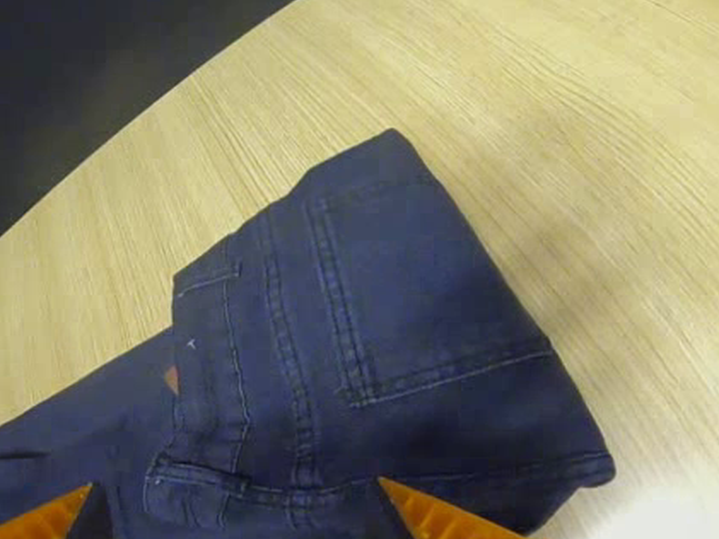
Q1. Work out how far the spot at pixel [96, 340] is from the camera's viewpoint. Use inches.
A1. 15.1 inches

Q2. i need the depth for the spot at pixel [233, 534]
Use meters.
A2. 0.234 meters

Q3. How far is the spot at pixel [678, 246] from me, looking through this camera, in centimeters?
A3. 25.1 centimeters

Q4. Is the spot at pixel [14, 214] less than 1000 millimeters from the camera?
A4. yes

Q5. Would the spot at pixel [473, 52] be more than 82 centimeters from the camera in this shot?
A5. no

